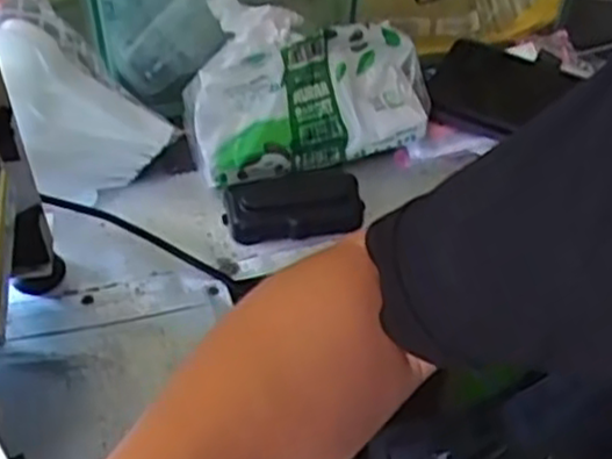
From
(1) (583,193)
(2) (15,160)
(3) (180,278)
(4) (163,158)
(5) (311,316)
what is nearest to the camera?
(1) (583,193)

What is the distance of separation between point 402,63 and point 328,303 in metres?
0.38

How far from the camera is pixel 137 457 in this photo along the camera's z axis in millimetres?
279

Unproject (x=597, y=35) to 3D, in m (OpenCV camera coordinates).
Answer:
(0.285, -0.190, 0.810)

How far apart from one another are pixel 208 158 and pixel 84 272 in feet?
0.42

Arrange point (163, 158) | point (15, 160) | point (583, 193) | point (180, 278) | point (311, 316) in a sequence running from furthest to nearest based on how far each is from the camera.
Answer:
point (163, 158)
point (180, 278)
point (15, 160)
point (311, 316)
point (583, 193)

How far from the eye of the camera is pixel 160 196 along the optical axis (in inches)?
26.52

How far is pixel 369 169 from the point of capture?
0.71 meters

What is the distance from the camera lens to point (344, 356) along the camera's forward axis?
1.132 ft

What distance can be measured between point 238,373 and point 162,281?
31.0 cm

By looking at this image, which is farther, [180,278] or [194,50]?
[194,50]

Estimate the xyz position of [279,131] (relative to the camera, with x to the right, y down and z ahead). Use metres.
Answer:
(-0.021, -0.077, 0.657)

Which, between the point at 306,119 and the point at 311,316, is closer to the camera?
the point at 311,316

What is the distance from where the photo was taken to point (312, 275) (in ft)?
1.22

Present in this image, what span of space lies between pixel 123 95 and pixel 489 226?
43.2 centimetres

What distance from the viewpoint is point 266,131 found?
2.145 feet

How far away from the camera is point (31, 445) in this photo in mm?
521

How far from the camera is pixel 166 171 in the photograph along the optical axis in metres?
0.69

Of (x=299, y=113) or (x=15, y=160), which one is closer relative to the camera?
(x=15, y=160)

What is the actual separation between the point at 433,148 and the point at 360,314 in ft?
1.28

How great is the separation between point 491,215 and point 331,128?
14.50 inches

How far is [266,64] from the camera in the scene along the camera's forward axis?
64.0cm

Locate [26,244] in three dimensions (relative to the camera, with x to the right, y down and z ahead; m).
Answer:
(-0.192, 0.010, 0.576)
